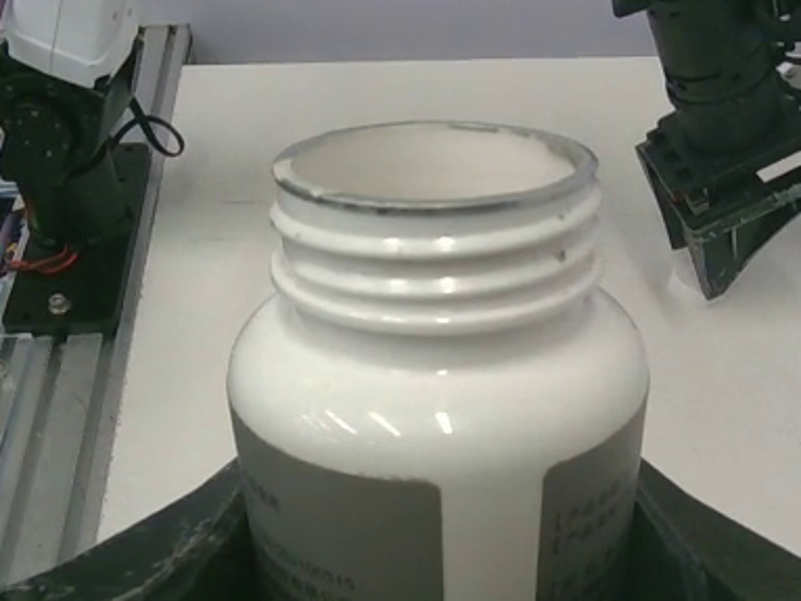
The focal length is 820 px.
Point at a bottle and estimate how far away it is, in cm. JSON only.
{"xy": [438, 384], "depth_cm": 7.9}
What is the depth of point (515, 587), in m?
0.087
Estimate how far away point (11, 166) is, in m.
0.496
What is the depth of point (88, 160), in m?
0.508
